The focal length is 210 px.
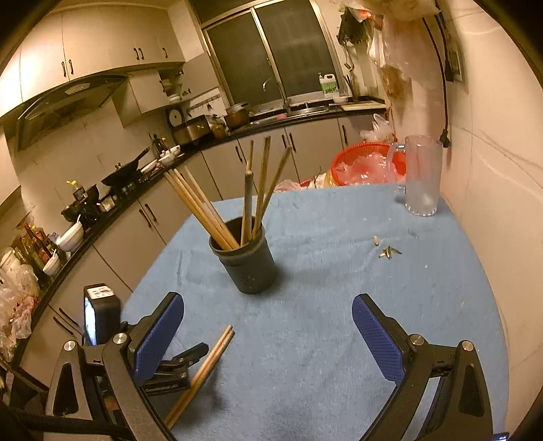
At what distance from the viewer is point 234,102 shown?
1791mm

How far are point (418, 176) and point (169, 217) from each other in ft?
4.379

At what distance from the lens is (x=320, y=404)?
0.552 ft

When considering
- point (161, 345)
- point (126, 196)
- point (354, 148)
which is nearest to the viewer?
point (161, 345)

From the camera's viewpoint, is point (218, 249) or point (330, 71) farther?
point (330, 71)

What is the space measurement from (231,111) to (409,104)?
150.3cm

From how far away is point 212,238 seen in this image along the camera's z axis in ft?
1.001

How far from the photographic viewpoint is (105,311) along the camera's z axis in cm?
13.2

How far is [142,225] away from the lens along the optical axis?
105.6cm

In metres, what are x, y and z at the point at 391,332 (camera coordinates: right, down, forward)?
(0.053, 0.042, 0.071)

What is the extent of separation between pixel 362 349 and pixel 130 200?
122.3 cm

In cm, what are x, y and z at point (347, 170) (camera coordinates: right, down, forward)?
(26.6, -21.6, 64.0)

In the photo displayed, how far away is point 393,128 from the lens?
93.6cm

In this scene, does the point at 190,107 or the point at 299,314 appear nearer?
the point at 299,314

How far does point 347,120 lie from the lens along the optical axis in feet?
3.718

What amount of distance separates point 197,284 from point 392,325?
0.361 metres

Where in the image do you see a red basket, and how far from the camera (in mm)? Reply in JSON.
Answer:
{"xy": [367, 163], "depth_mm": 638}

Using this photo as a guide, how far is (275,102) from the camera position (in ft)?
5.632

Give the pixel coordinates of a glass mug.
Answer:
[421,176]
